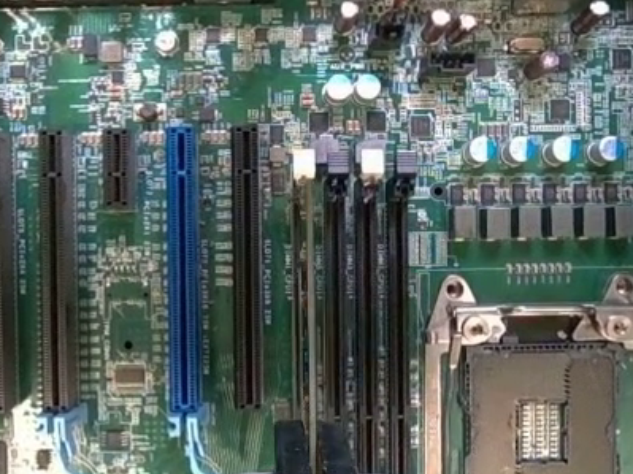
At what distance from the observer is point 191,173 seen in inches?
7.81

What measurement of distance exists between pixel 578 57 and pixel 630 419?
12.2cm

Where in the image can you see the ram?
[310,341]

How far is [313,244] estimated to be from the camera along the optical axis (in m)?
0.203

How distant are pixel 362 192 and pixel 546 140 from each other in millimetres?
65

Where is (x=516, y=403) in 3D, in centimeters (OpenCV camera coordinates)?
(6.5, 5.5, 20.9)

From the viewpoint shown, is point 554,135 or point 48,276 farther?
point 554,135

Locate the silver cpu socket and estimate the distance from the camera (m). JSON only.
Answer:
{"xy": [544, 401], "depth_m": 0.210}

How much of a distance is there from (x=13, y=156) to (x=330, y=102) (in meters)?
0.106

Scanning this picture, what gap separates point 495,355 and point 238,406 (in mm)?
86

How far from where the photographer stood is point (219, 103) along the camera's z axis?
8.16 inches

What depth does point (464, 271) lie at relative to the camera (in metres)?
0.211

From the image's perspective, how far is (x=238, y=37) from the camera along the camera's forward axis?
0.685 feet

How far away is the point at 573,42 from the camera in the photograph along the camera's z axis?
217 mm

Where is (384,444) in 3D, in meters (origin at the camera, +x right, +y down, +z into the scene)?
(0.022, 0.068, 0.204)

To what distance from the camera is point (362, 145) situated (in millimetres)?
206

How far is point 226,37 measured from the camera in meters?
0.208

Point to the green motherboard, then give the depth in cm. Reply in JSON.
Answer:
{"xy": [121, 87], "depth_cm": 20.5}
